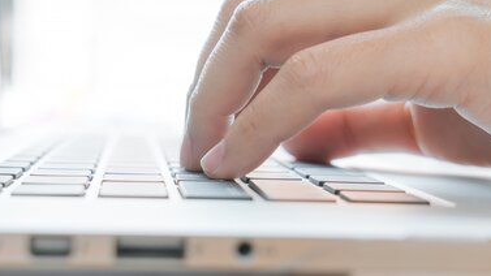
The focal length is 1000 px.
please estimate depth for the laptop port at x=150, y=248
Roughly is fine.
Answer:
Roughly 18cm
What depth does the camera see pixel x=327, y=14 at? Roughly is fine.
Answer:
Roughly 25cm
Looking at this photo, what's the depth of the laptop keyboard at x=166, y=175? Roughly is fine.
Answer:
Roughly 26cm
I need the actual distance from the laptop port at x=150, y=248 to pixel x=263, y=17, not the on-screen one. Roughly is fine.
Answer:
Roughly 9cm
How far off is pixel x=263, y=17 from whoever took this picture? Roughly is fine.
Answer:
Roughly 26cm
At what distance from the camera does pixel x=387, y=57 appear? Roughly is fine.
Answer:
Roughly 24cm
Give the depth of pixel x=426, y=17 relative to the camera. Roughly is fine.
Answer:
Roughly 25cm
